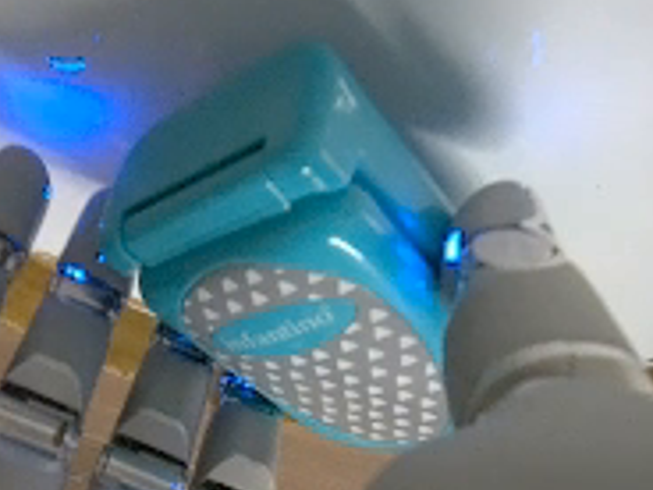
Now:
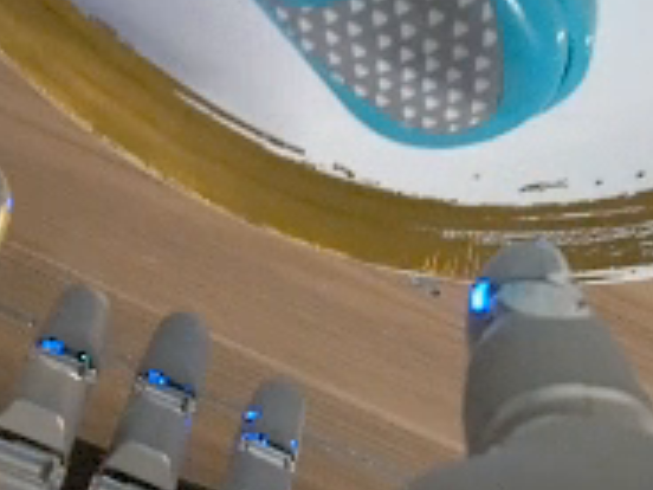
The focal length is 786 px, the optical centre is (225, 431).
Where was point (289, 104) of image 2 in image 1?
hidden
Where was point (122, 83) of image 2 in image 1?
hidden
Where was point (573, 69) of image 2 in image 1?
hidden
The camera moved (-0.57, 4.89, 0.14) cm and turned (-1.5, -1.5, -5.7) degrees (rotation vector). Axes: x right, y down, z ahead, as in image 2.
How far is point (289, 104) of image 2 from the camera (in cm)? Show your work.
In image 1: hidden, so can't triangulate
Estimated depth ≈ 22.7 cm
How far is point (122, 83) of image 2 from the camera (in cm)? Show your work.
In image 1: hidden, so can't triangulate
Estimated depth ≈ 23.4 cm
